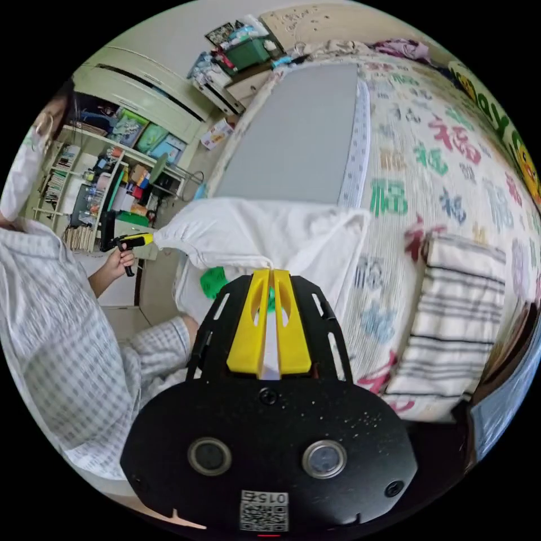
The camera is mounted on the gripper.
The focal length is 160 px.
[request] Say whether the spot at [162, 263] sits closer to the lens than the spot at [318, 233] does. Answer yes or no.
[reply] No
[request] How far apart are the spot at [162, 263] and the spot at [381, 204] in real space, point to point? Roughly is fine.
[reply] The distance from the spot at [162, 263] to the spot at [381, 204] is 230 centimeters.
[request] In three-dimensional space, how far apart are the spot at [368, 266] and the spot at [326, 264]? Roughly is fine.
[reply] The spot at [326, 264] lies at a distance from the spot at [368, 266] of about 10 centimeters.
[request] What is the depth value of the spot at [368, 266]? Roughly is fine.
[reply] The distance from the camera to the spot at [368, 266] is 34 centimeters.
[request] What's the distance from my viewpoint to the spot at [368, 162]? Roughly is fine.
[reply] The photo places the spot at [368, 162] at a depth of 34 centimeters.
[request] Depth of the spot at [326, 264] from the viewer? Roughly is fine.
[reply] The z-distance from the camera to the spot at [326, 264] is 37 centimeters.
